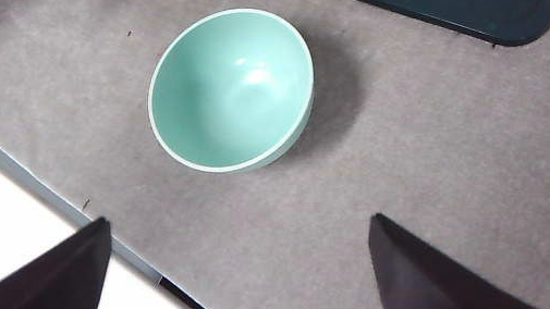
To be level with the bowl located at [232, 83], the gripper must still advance 0.27m.
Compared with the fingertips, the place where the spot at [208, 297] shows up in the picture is lower.
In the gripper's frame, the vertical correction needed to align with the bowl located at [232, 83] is 0.05m down.
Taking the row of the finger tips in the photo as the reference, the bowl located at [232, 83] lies above it.
